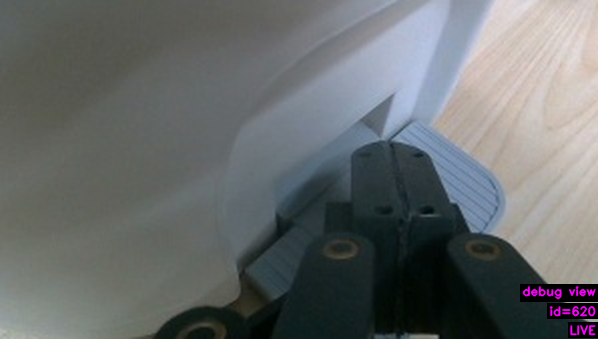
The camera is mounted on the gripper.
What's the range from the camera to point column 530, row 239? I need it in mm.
137
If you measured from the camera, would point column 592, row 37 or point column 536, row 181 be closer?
point column 536, row 181
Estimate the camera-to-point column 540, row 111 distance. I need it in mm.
170
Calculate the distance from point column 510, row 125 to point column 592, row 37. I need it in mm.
81
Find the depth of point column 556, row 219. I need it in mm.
142
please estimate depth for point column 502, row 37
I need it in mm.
197
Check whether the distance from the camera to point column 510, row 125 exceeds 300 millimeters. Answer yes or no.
No.
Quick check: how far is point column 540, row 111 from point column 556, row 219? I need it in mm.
52
